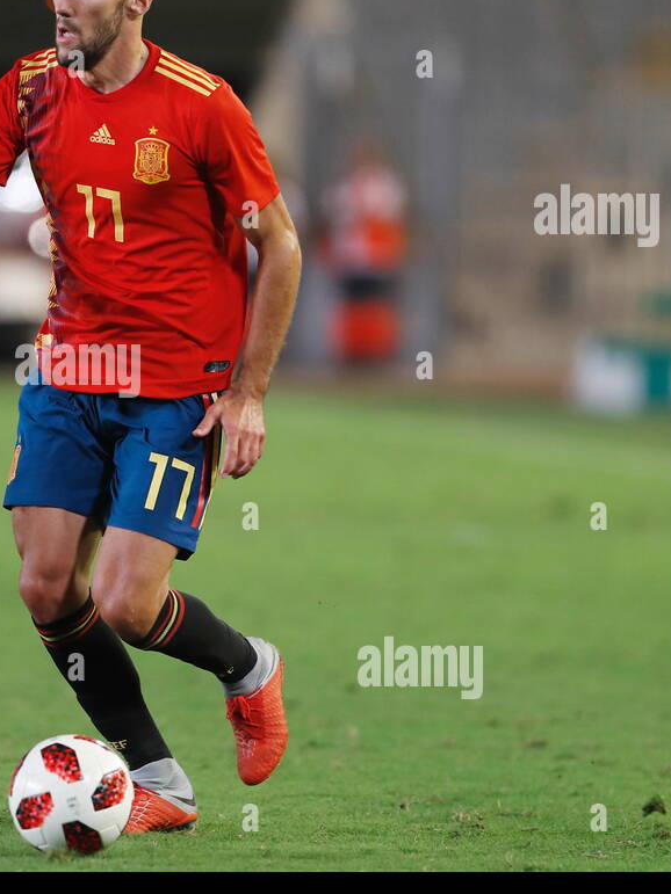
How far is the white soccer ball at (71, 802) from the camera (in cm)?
585.2
